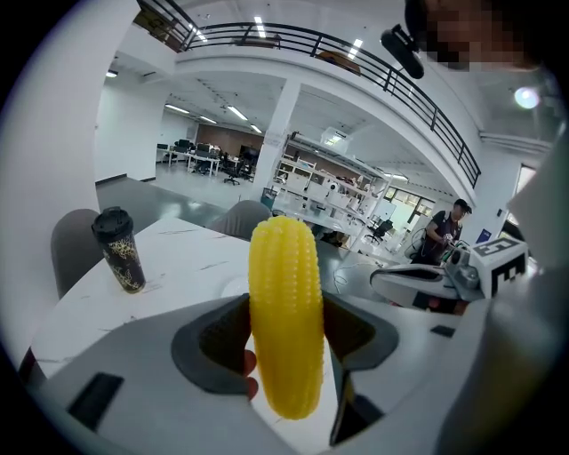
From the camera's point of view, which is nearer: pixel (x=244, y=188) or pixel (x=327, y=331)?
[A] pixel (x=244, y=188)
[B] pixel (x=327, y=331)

B

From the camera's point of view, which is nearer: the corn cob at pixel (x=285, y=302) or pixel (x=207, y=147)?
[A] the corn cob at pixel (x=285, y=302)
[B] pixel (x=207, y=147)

A

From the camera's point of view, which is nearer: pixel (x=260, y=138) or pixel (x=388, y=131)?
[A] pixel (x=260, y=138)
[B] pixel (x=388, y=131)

B

